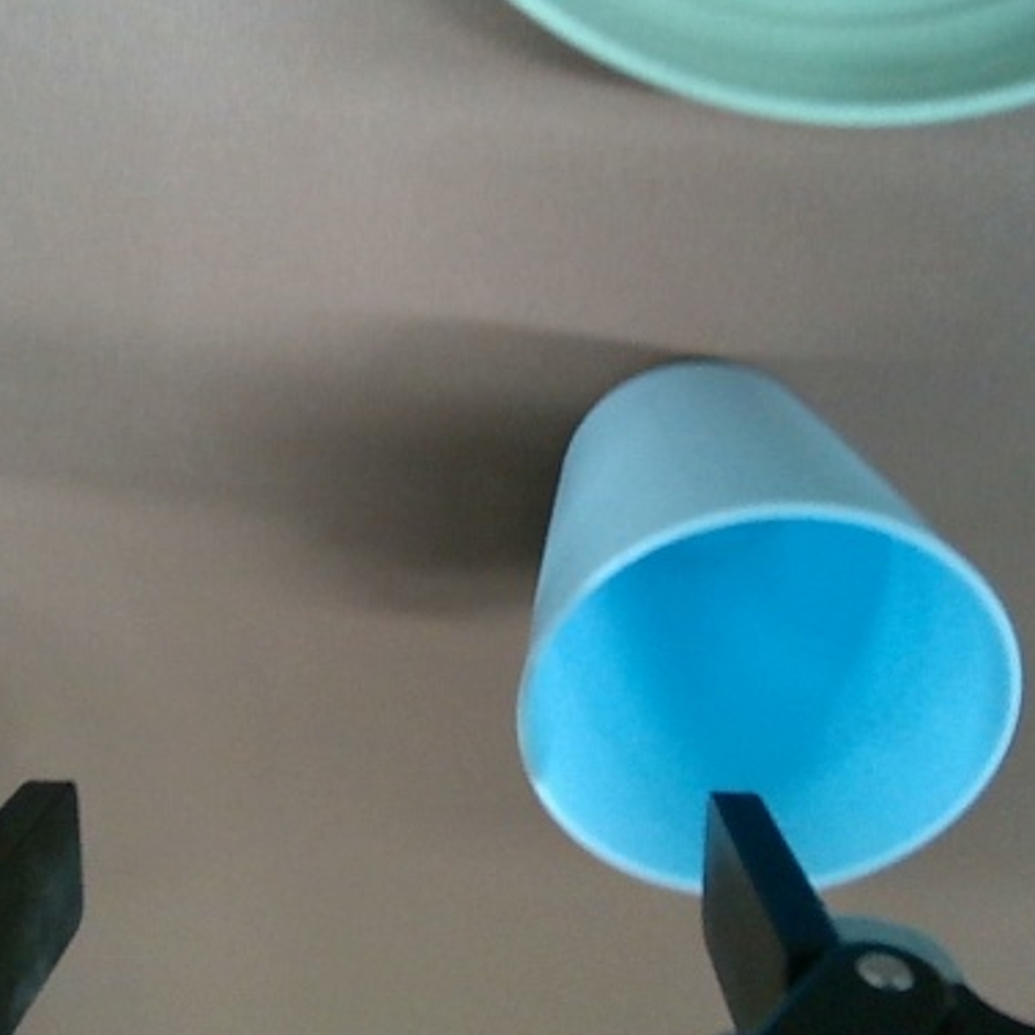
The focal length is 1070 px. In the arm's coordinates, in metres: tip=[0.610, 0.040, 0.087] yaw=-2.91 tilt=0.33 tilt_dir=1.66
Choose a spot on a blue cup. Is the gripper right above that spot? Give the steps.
Blue cup: at (754, 625)
Where the gripper would land: (435, 550)
Error right in the picture ≈ 0.071 m
Error up in the picture ≈ -0.005 m
Picture right, in the arm's axes = (cos(yaw), sin(yaw)) = (cos(-2.91), sin(-2.91)) = (-0.973, -0.230)
Picture up, in the arm's axes = (-sin(yaw), cos(yaw)) = (0.230, -0.973)
Move = error right · picture right + error up · picture up = 0.071 · (-0.973, -0.230) + (-0.005) · (0.230, -0.973) = (-0.070, -0.011) m
New position = tip + move = (0.610, 0.040) + (-0.070, -0.011) = (0.540, 0.029) m
Distance to move = √((-0.070)² + (-0.011)²) = 0.071 m
Lined up (within 0.02 m)? 0.071 ≥ 0.02, so no
